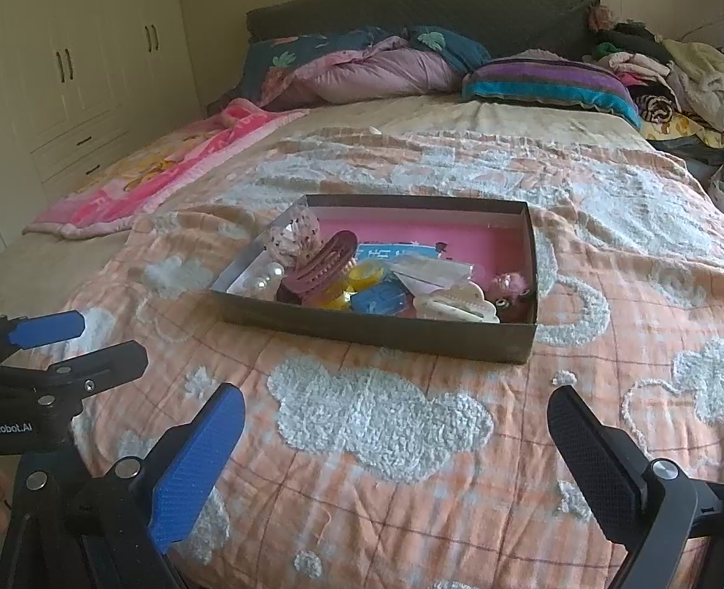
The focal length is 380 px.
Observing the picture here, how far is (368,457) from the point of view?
24.4 centimetres

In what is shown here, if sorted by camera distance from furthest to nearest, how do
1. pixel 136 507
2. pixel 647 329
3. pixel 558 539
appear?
pixel 647 329 > pixel 558 539 > pixel 136 507

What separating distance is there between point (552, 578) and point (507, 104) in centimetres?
127.0

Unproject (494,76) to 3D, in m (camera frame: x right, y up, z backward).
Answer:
(0.434, 0.737, -1.063)

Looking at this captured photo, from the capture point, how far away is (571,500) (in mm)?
186

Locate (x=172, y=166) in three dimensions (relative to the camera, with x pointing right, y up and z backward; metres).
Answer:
(-0.513, 0.333, -0.874)

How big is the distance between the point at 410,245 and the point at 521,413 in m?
0.239

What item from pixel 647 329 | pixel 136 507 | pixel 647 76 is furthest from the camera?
pixel 647 76

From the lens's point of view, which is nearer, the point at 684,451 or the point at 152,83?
the point at 684,451

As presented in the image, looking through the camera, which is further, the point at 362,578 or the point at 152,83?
the point at 152,83

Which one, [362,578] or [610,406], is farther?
[610,406]

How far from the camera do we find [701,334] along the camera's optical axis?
0.248 m

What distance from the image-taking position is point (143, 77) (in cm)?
203.2

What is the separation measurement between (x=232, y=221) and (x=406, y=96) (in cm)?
106.9

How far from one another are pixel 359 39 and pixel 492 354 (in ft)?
4.800

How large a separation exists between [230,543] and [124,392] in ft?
0.630

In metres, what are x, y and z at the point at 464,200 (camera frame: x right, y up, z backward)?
(0.126, 0.116, -0.442)

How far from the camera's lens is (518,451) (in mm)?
224

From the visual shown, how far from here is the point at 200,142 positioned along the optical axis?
109.5cm

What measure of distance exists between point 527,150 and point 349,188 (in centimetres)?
38.8

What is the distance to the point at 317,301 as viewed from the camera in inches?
14.20

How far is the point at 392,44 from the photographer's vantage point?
1.260m

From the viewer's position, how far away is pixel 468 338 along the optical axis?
0.914 feet
